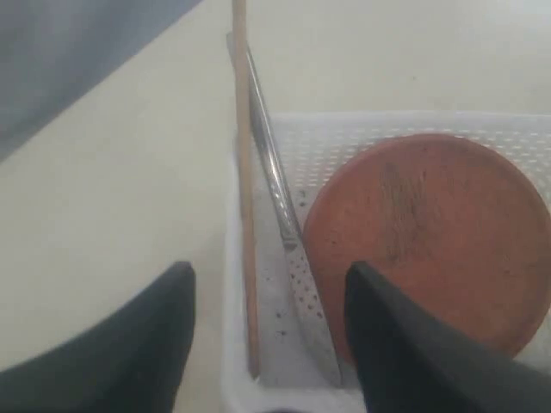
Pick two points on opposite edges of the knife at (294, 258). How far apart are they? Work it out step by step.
Actual size ≈ 17.4 cm
Opposite edges: (249, 98), (329, 382)
Size in pixels = √((329 - 249)² + (382 - 98)²) = 295 px
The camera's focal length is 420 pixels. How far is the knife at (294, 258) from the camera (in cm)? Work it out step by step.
Distance = focal length × actual size / size in pixels = 420 × 17.4 / 295 = 24.8 cm
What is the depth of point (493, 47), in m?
0.365
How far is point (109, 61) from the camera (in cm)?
34.1
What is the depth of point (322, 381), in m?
0.263
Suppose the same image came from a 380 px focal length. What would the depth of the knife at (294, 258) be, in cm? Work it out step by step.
Distance = focal length × actual size / size in pixels = 380 × 17.4 / 295 = 22.4 cm
